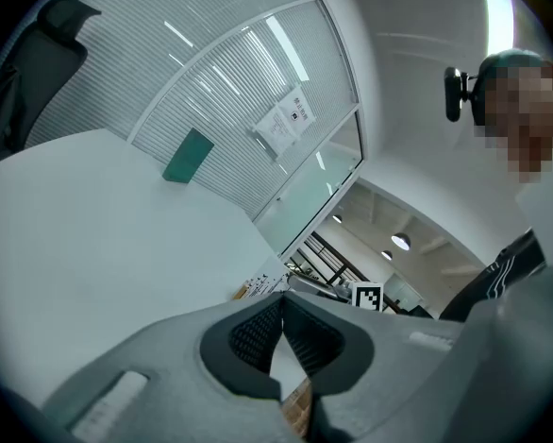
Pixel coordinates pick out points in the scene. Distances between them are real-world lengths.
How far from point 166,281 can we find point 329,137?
1.564 m

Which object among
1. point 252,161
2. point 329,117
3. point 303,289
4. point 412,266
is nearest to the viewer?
point 303,289

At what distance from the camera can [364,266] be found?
4481mm

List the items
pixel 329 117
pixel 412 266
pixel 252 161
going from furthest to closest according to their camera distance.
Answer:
pixel 412 266 → pixel 329 117 → pixel 252 161

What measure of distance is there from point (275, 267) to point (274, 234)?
1914 millimetres

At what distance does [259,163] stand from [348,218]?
4889mm

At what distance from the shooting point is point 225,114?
0.711m

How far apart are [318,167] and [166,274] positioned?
2184mm

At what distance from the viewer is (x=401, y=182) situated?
1623 millimetres

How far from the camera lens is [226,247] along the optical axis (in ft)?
1.638

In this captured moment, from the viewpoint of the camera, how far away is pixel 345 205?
4.931 m

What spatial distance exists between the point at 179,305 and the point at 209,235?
0.301m

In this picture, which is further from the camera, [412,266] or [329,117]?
[412,266]

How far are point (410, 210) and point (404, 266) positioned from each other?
3.959 metres

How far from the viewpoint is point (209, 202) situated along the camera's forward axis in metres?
0.732

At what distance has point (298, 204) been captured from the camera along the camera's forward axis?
2.127 m

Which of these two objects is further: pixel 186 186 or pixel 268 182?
pixel 268 182

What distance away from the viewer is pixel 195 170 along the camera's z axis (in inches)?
26.94

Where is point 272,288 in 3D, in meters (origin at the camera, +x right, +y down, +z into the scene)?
(-0.011, 0.151, 0.303)

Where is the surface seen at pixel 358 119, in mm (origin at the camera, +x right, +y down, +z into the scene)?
(943, -1205, 1312)

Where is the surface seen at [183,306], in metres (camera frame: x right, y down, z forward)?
(-0.170, 0.153, 0.212)

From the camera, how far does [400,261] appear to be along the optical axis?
3.983 m

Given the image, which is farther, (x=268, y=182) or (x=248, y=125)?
(x=268, y=182)
